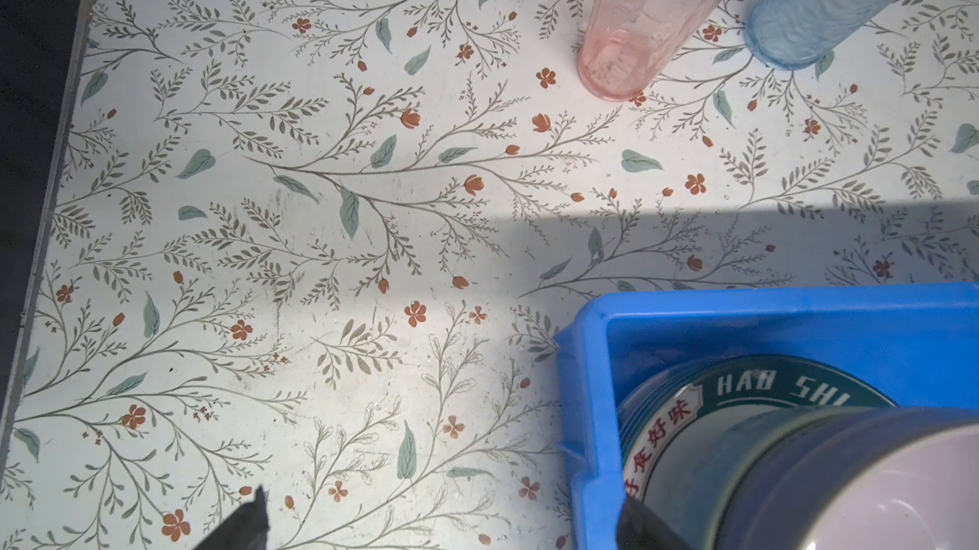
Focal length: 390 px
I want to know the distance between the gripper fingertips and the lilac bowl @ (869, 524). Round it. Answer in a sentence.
Right now, the lilac bowl @ (869, 524) is 21 centimeters from the gripper tips.
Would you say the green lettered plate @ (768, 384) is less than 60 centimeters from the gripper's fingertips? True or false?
true
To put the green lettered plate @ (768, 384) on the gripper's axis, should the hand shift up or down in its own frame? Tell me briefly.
It's down.
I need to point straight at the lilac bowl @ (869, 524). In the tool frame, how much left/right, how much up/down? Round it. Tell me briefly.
Go 19 centimeters right and 7 centimeters down.
